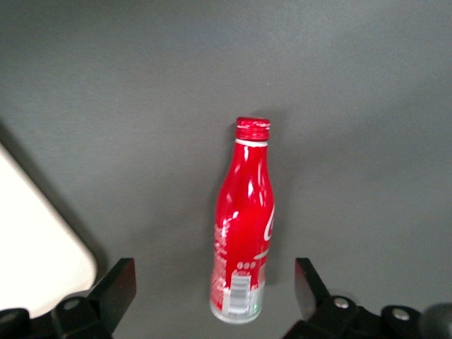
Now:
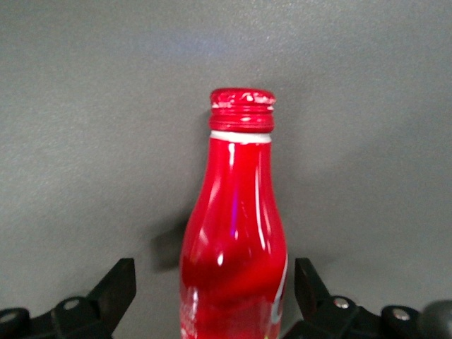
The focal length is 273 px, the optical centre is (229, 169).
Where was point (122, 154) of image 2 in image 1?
[181, 148]
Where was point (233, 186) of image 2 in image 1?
[247, 169]
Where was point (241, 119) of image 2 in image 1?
[252, 134]
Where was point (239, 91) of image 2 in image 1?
[252, 120]
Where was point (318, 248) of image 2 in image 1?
[294, 206]
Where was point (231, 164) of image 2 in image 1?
[245, 157]
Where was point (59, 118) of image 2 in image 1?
[146, 127]
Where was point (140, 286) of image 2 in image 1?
[188, 226]
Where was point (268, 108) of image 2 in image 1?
[266, 128]
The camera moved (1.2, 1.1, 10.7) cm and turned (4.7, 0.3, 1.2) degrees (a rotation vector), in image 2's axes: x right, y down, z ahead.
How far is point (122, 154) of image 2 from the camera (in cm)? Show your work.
Same point in image 1: (181, 148)
Lens distortion: small
With the camera's turn undone = (181, 148) rotated by (-4.7, -0.3, -1.2) degrees = (179, 171)
Disparity in x = 179 - 122 = 57 px
Pixels from centre = 179 - 229 = -50 px
Depth = (focal length * move right - pixels from centre * move ahead) / disparity = (273 * 1.2 - (-50) * 10.7) / 57 = (327.6 - (-535)) / 57 = 862.6 / 57 = 15.1 cm
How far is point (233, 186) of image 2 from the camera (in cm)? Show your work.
Same point in image 1: (247, 169)
Lens distortion: small
With the camera's turn undone = (247, 169) rotated by (-4.7, -0.3, -1.2) degrees = (246, 191)
Disparity in x = 246 - 233 = 13 px
Pixels from centre = 246 - 229 = 17 px
Depth = (focal length * move right - pixels from centre * move ahead) / disparity = (273 * 1.2 - 17 * 10.7) / 13 = (327.6 - 181.9) / 13 = 145.7 / 13 = 11.2 cm
